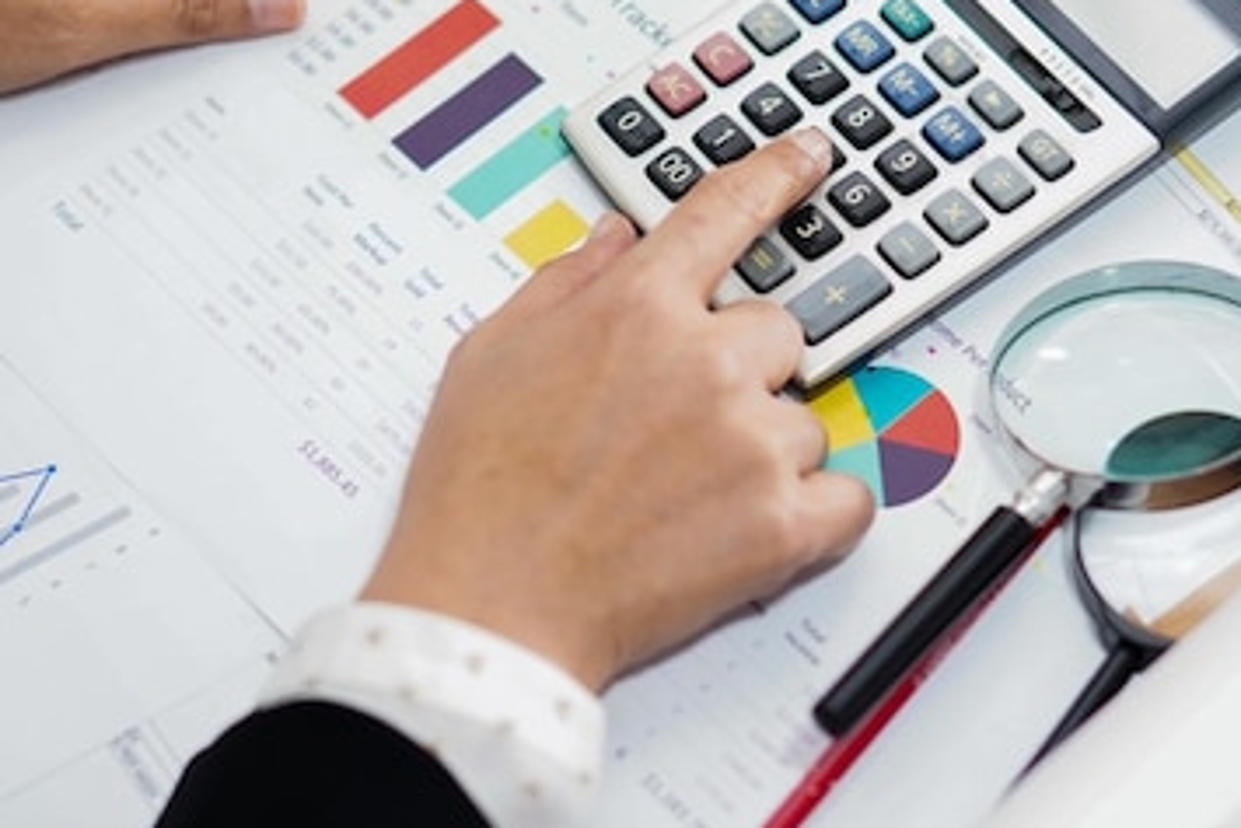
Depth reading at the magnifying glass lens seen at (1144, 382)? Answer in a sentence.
From the lens, the magnifying glass lens seen at (1144, 382) is about 955 millimetres away.
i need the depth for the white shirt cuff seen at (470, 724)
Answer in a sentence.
In camera coordinates, the white shirt cuff seen at (470, 724) has a depth of 890 millimetres.
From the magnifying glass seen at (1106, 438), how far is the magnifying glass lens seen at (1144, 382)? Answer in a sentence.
The magnifying glass seen at (1106, 438) and the magnifying glass lens seen at (1144, 382) are 20 millimetres apart.
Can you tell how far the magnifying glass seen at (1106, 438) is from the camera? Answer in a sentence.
Looking through the camera, the magnifying glass seen at (1106, 438) is about 946 millimetres away.
